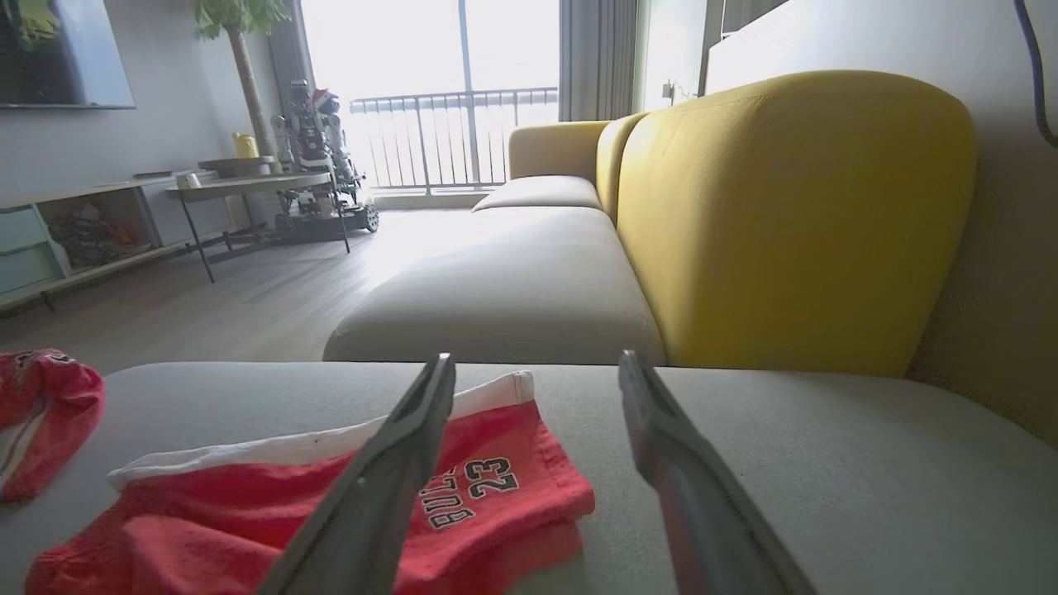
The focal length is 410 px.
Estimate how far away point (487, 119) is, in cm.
339.4
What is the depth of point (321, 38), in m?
3.29
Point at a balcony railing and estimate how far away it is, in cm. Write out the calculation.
Location: (427, 139)
Opposite edges: (449, 93), (455, 190)
Apparent size = sqrt((455 - 449)^2 + (190 - 93)^2) = 97 px
Actual size ≈ 77.8 cm
Distance = focal length * actual size / apparent size = 410 * 77.8 / 97 = 328.8 cm
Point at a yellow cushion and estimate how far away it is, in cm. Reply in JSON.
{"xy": [798, 174], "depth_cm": 43.5}
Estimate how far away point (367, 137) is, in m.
3.54
